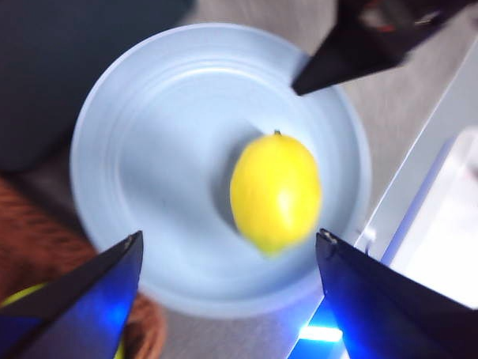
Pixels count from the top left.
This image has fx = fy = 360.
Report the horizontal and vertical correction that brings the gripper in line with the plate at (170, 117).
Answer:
left by 5.0cm and up by 0.9cm
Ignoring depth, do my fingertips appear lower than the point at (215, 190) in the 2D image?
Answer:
yes
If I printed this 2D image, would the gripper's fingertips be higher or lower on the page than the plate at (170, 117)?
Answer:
lower
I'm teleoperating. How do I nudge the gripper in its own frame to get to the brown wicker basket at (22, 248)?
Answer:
left by 16.2cm, down by 8.4cm and forward by 12.7cm
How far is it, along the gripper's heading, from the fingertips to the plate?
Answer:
approx. 17.4cm
